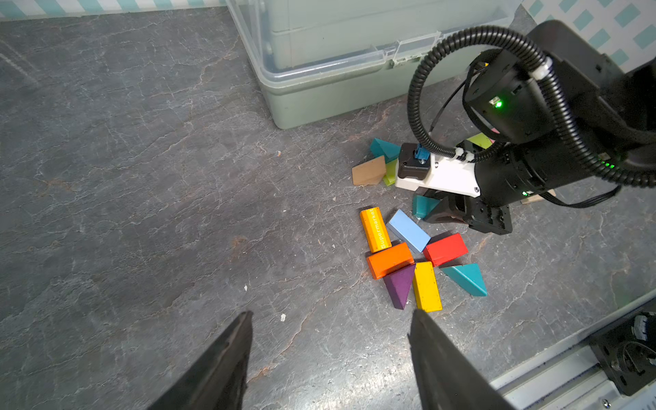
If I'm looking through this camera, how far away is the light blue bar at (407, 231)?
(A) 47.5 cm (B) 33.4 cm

B

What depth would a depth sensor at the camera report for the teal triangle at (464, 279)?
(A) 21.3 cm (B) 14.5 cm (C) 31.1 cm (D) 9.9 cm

C

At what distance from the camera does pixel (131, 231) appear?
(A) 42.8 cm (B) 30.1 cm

B

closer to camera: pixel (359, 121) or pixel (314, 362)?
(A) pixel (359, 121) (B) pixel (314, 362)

B

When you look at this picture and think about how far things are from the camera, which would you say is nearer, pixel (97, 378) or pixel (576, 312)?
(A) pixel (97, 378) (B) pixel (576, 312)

A

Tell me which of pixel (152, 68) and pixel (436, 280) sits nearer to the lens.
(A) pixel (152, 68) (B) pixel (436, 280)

B

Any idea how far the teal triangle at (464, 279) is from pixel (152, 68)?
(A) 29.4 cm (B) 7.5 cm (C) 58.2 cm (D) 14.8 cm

C

